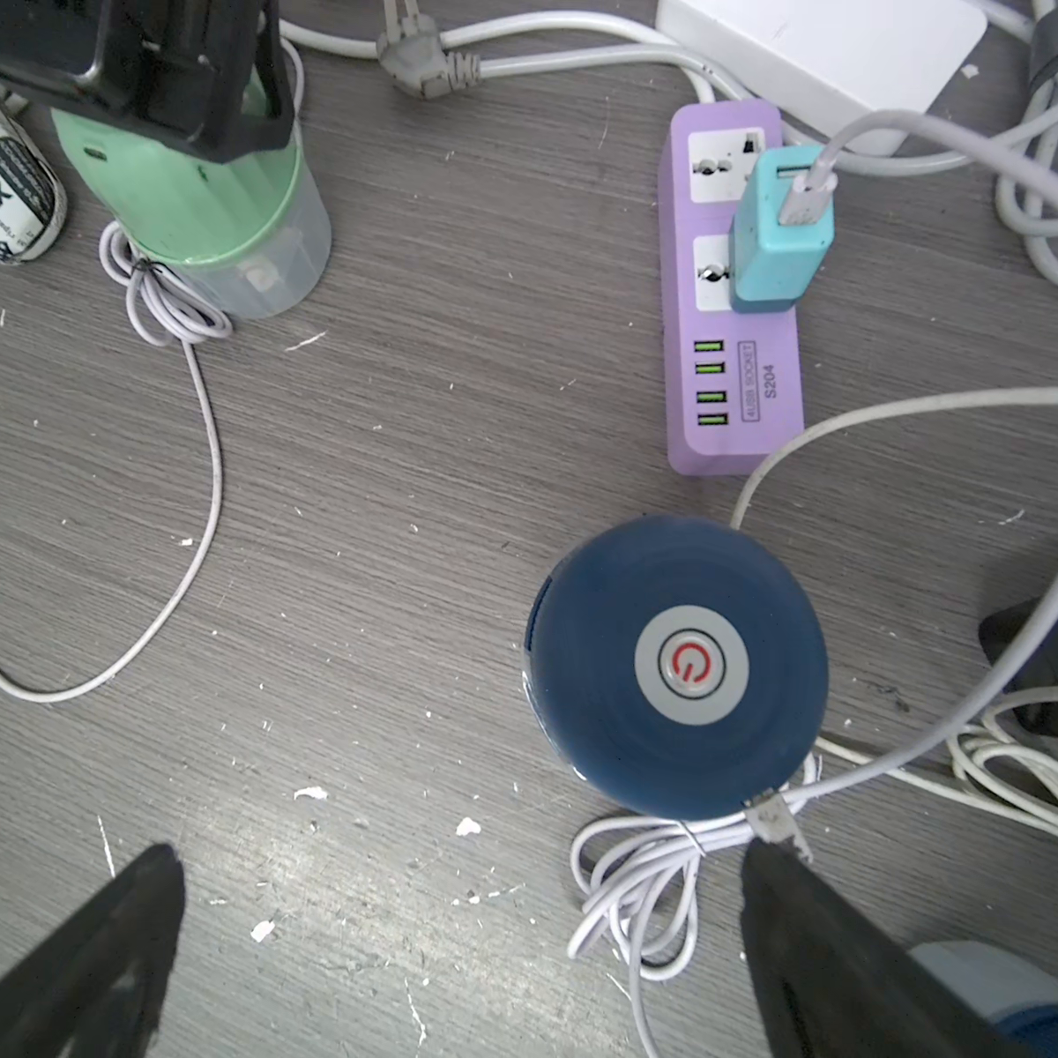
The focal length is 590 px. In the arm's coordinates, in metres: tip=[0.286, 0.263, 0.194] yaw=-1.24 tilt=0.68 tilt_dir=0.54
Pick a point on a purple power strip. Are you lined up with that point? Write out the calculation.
Purple power strip: at (733, 395)
Spot straight below the gripper: (539, 739)
Error right in the picture ~ 0.086 m
Error up in the picture ~ 0.137 m
Picture right, in the arm's axes = (cos(yaw), sin(yaw)) = (cos(-1.24), sin(-1.24)) = (0.325, -0.946)
Picture up, in the arm's axes = (-sin(yaw), cos(yaw)) = (0.946, 0.325)
Move = error right * picture right + error up * picture up = 0.086 * (0.325, -0.946) + 0.137 * (0.946, 0.325) = (0.158, -0.037) m
Goal = tip + move = (0.286, 0.263) + (0.158, -0.037) = (0.444, 0.226) m
Length of the move = sqrt(0.158**2 + (-0.037)**2) = 0.162 m
Lined up (within 0.02 m)? 0.162 >= 0.02, so no
